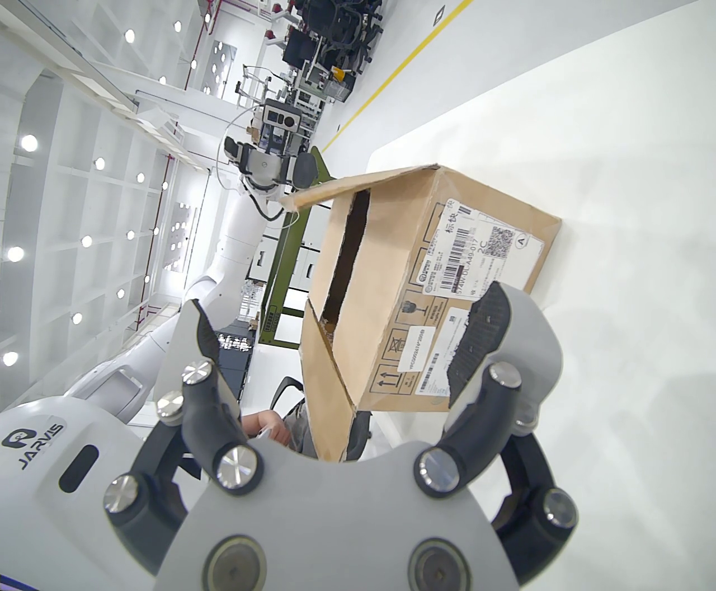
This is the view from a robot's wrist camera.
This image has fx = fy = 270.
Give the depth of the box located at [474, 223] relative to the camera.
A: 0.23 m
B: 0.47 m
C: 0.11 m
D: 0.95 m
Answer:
A
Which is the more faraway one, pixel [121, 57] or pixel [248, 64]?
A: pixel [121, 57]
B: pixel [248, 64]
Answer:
B
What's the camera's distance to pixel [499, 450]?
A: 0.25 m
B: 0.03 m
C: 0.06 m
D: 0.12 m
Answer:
C
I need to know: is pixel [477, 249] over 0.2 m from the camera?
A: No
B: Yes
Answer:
B
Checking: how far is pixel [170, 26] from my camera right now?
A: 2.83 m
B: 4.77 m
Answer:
B
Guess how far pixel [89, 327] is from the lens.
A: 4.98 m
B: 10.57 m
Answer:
A
